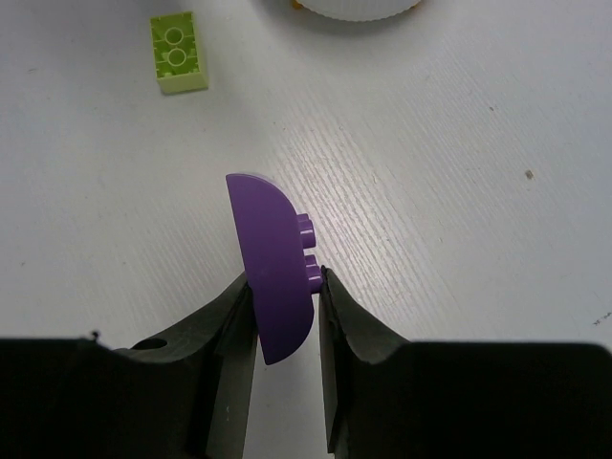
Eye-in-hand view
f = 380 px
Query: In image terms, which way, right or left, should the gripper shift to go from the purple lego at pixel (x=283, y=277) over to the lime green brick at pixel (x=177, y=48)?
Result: left
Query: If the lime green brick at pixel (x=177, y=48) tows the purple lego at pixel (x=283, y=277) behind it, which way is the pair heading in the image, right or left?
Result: left
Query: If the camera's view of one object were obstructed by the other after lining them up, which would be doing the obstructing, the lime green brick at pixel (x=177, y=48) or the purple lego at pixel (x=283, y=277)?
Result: the purple lego
